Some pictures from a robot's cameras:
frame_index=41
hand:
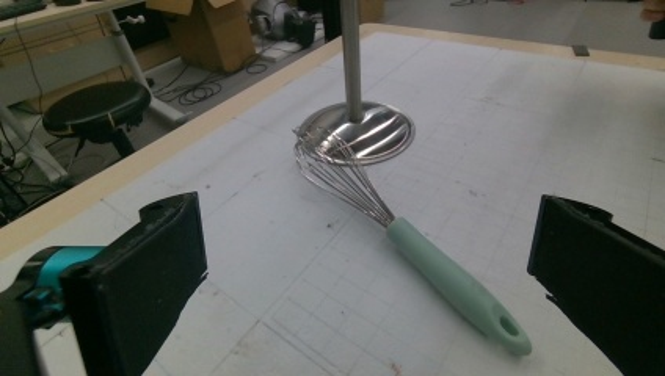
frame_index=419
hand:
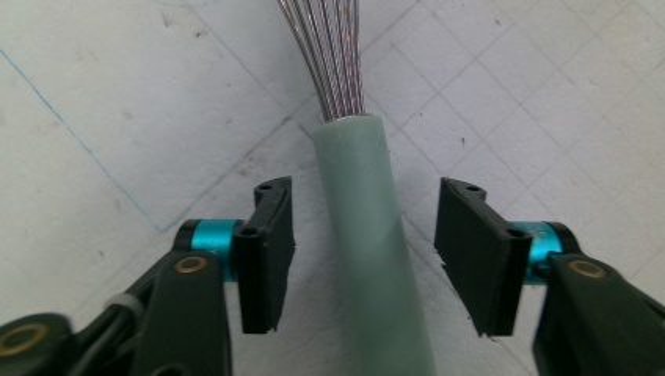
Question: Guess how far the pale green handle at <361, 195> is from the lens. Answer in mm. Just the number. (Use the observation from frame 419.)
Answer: 100

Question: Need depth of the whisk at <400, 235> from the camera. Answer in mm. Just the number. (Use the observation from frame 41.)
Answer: 277

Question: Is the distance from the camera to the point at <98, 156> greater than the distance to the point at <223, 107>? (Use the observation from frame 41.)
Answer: yes

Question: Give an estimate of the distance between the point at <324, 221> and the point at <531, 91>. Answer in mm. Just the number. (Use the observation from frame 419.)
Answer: 90

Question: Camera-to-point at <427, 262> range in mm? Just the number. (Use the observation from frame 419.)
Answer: 121

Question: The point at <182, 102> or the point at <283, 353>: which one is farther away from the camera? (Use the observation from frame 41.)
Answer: point at <182, 102>

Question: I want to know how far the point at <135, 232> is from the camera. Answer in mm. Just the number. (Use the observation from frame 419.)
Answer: 123

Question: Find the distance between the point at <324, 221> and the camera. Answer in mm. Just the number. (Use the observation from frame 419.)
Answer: 123

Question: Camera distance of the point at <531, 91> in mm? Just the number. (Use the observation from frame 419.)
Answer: 125

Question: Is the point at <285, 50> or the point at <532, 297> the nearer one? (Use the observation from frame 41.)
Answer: point at <532, 297>

